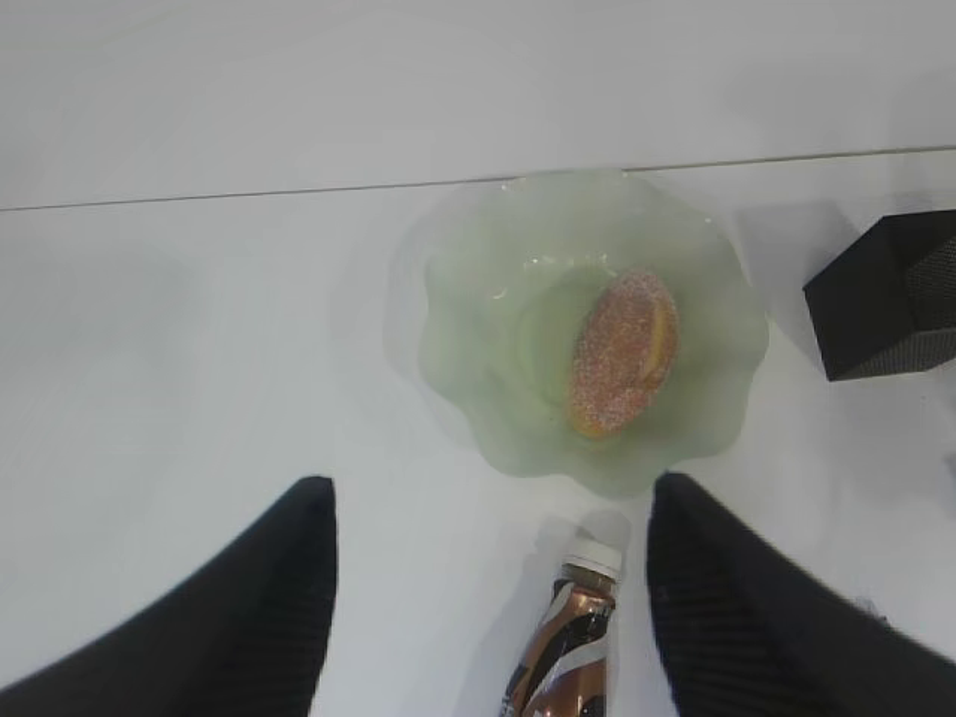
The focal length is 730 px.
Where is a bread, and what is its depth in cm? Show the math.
Location: (622, 351)
Opposite edges: (588, 438), (656, 275)
Span in the image = √((656 − 588)² + (438 − 275)²) = 177 px
True span ≈ 11.6 cm
Depth = focal length × true span ÷ span in the image = 730 × 11.6 ÷ 177 = 47.8 cm
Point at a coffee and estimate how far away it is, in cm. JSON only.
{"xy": [575, 657], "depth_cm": 40.6}
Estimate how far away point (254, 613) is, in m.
0.08
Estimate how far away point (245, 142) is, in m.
0.56
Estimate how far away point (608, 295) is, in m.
0.46
